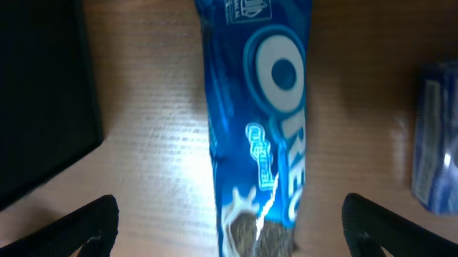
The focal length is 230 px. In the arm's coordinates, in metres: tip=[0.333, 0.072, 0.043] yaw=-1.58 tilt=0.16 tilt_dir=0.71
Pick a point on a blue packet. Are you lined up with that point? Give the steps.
Blue packet: at (255, 29)
Going straight down, the gripper lands at: (230, 189)
Offset right in the picture ≈ 0.008 m
Offset up in the picture ≈ 0.070 m
Picture right, in the arm's axes = (cos(yaw), sin(yaw)) = (cos(-1.58), sin(-1.58)) = (-0.009, -1.000)
Picture up, in the arm's axes = (-sin(yaw), cos(yaw)) = (1.000, -0.009)
Move = offset right × picture right + offset up × picture up = 0.008 × (-0.009, -1.000) + 0.070 × (1.000, -0.009) = (0.070, -0.009) m
Target = tip + move = (0.333, 0.072) + (0.070, -0.009) = (0.403, 0.063) m
Length of the move = √(0.070² + (-0.009)²) = 0.071 m
Lined up (within 0.02 m)? 0.071 ≥ 0.02, so no
